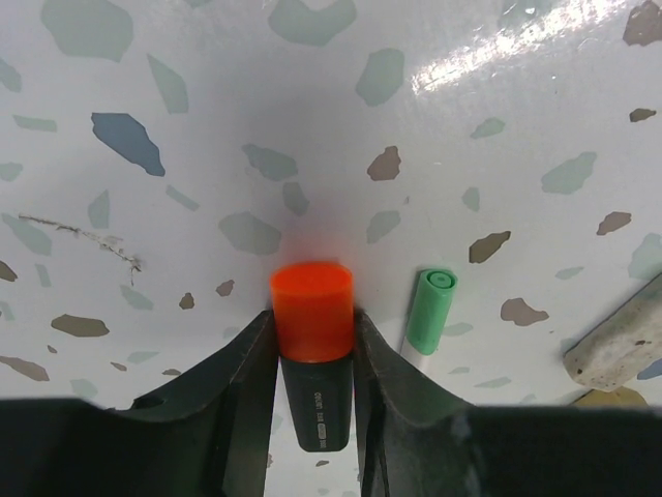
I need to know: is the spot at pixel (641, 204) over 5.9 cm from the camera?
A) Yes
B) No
A
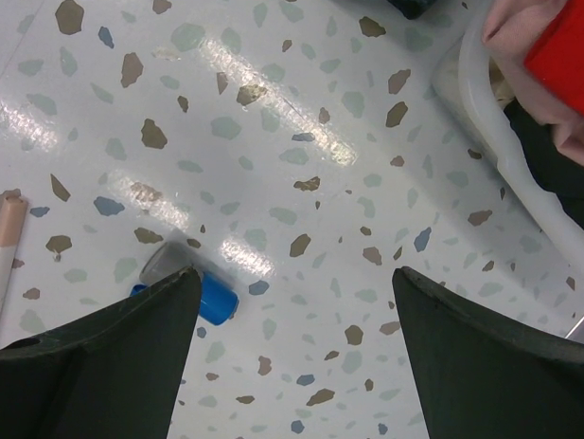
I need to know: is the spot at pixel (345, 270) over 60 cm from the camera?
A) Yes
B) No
B
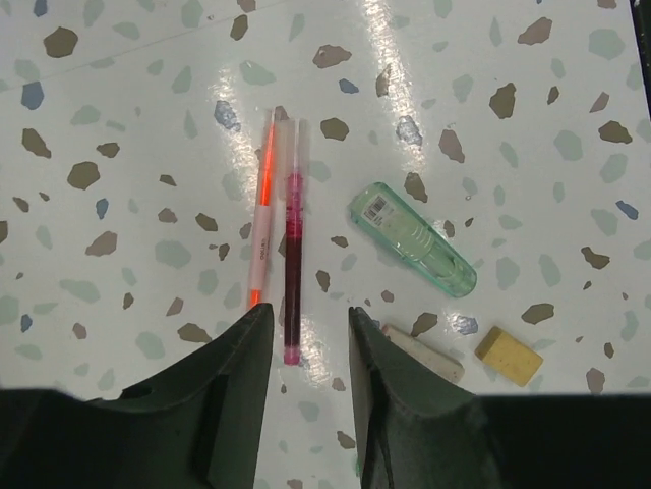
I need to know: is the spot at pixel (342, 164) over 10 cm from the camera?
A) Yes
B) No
A
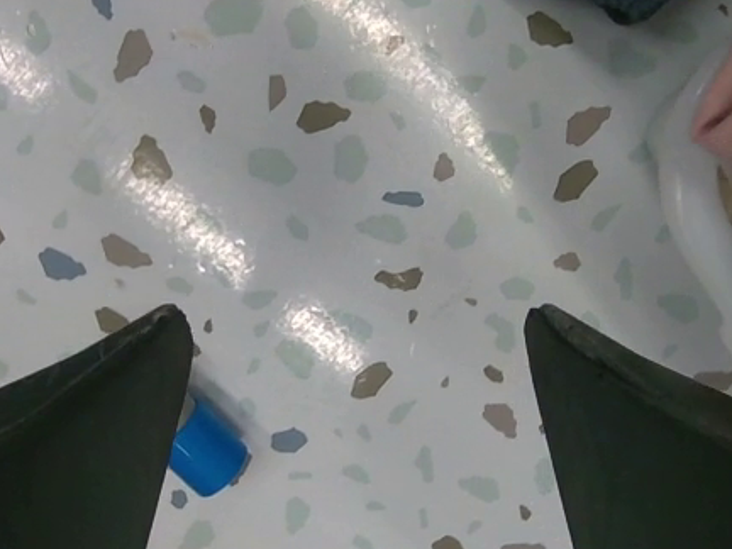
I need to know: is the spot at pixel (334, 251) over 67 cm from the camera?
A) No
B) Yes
A
